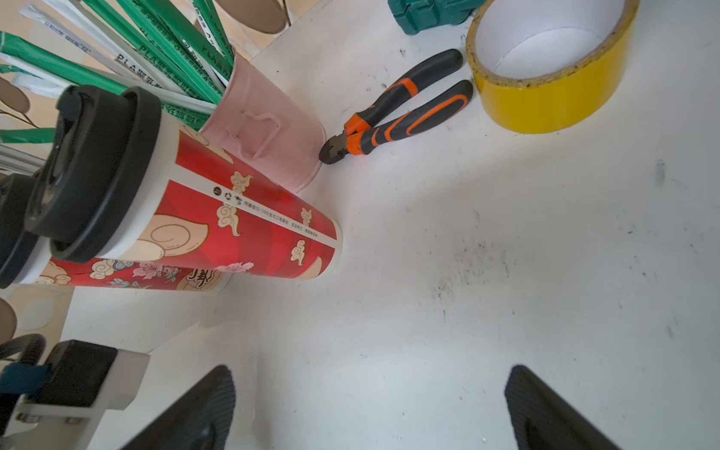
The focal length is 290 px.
What's the depth to the spot at <327, 363>? In centimetres, please. 24.2 cm
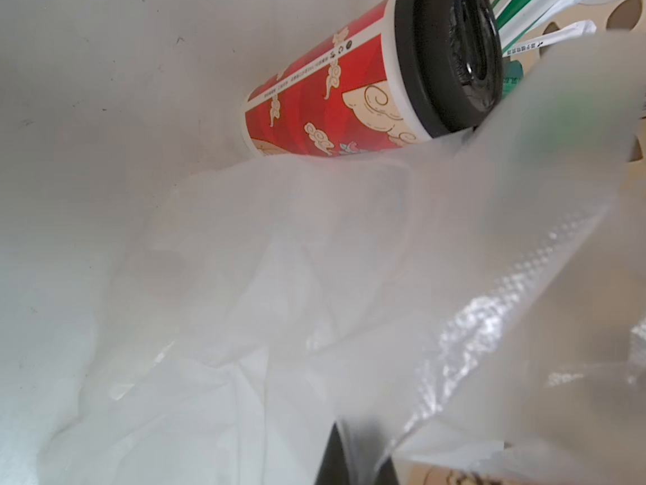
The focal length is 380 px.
What's the depth to the spot at <56, 392>? In centimetres, please. 21.9 cm
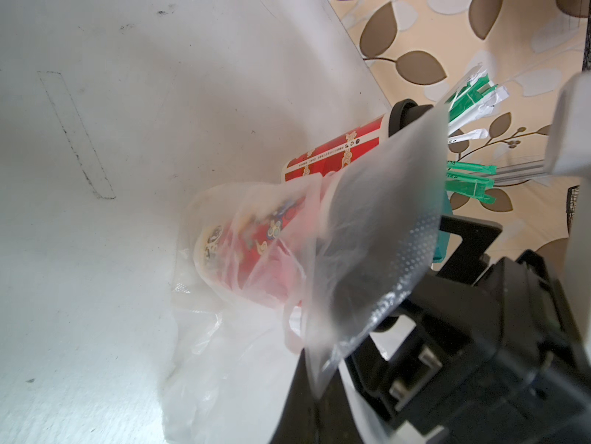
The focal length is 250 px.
What's the depth to the spot at <447, 383>? In centimetres, please. 8.8 cm
